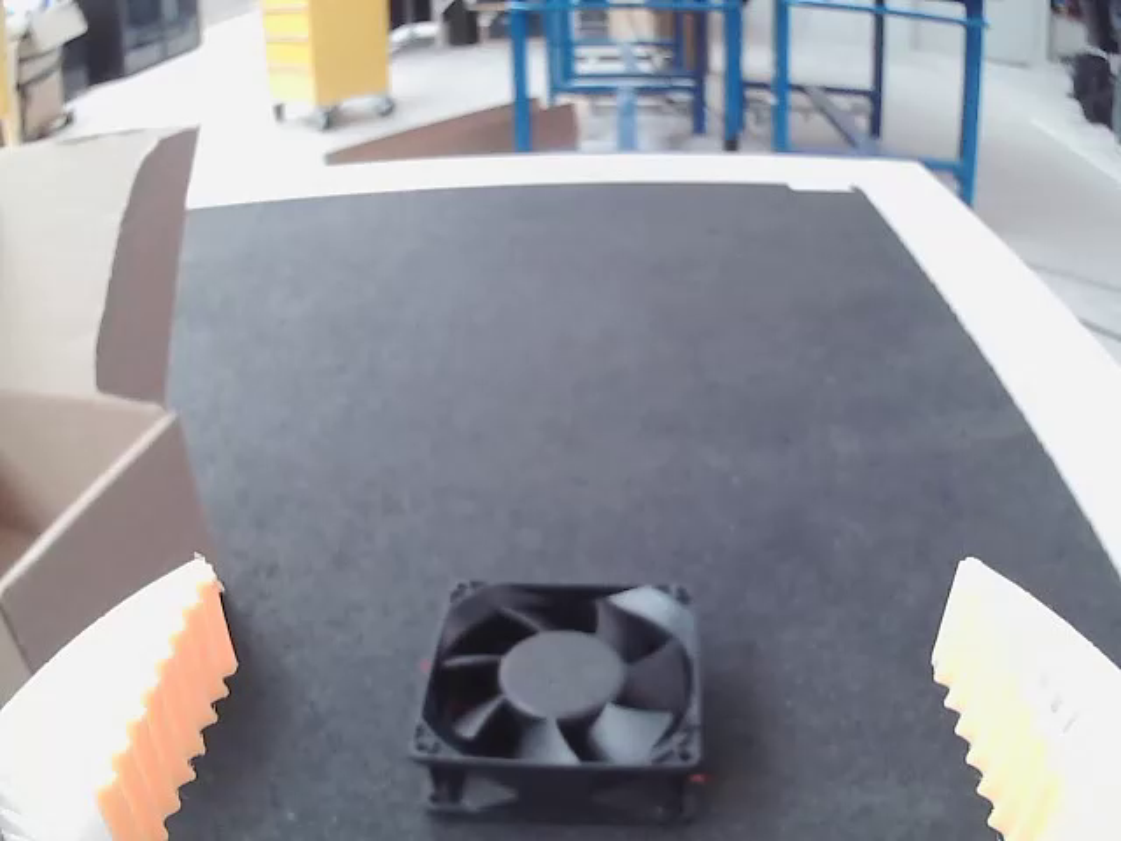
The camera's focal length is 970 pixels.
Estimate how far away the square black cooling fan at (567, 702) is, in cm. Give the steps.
Physical size ≈ 9.2 cm
Endpoints: (423, 700), (700, 705)
Apparent size = √((700 - 423)² + (705 - 700)²) = 277 px
Depth = focal length · physical size / apparent size = 970 · 9.2 / 277 = 32.2 cm
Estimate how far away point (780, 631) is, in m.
0.38
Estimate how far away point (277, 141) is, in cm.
404.7
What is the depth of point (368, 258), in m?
0.78
